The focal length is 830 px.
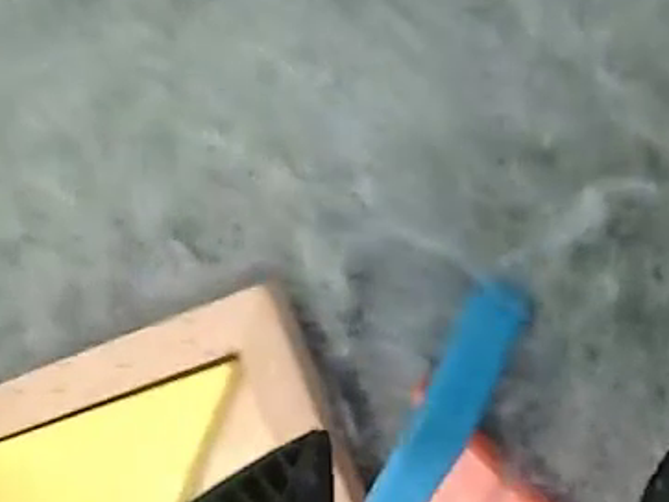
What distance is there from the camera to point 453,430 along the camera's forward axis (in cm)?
13.0

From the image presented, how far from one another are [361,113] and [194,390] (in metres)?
0.058

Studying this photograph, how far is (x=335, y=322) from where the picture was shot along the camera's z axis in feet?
0.502

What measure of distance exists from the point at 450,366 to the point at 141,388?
5.9 centimetres

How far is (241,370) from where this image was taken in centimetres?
15.2

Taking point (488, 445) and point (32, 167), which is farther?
point (32, 167)

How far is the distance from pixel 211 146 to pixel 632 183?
75 mm

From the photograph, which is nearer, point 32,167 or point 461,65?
point 461,65

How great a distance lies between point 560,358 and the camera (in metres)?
0.142

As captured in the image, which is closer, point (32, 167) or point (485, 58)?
point (485, 58)

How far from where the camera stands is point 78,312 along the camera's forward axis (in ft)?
0.549

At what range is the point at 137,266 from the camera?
0.163 m

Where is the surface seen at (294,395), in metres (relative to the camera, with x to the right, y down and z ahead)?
(-0.007, 0.026, 0.149)

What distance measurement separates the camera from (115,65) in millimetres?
163

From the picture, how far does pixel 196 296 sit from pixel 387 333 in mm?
37

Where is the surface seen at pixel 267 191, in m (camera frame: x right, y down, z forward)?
(-0.012, -0.011, 0.155)

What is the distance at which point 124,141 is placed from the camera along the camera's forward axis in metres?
0.163

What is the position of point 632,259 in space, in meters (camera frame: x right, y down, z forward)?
(0.050, 0.001, 0.138)

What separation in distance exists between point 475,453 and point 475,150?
0.172ft

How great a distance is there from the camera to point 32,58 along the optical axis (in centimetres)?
16.7
